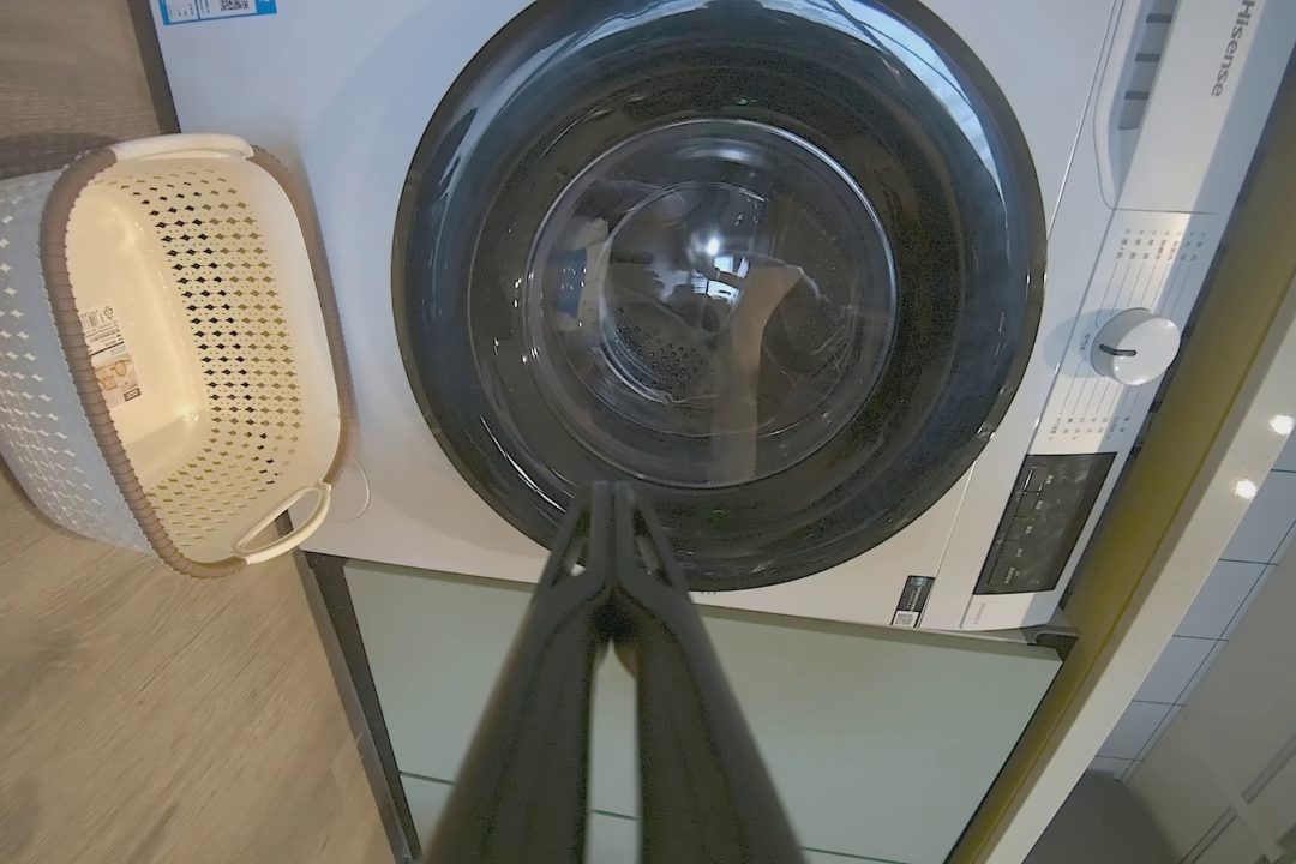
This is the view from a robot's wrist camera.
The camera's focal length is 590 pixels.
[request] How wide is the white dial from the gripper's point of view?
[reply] Edge to edge, the white dial spans 5.6 centimeters.
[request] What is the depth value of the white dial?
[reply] As far as I can tell, the white dial is 40.2 centimeters from the camera.
